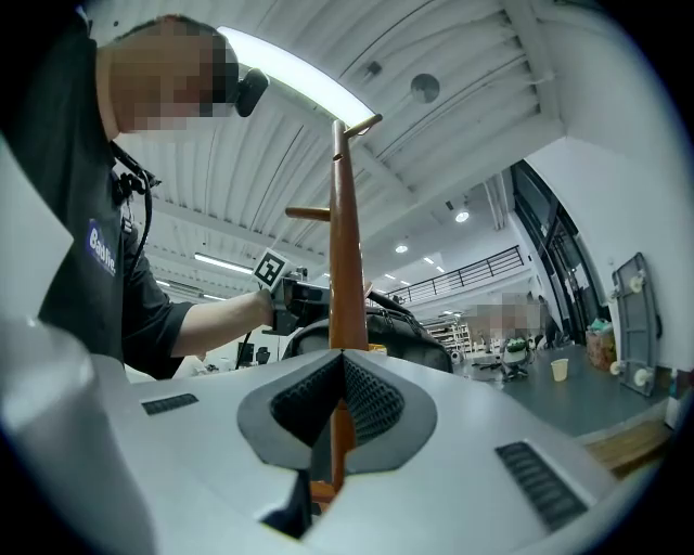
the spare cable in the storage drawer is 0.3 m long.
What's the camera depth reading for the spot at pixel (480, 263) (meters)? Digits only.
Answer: 4.55
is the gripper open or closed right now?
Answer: it looks closed around the wooden post, with its two jaws pressed up against it.
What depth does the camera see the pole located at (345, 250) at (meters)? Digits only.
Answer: 0.15
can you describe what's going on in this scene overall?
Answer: it's a fisheye view inside a bright white workshop or office space with a ribbed ceiling and long lights. a person in a dark t-shirt stands on the left, and an upright brown wooden stand with pegs is right in front of the camera. there's a black bag behind it and some clutter off to the right.
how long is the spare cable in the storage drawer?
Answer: the spare cable is 0.3 m long.
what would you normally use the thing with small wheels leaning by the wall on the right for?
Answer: it looks like a skateboard, so it's normally for riding around on.
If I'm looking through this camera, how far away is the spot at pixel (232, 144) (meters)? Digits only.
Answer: 1.12
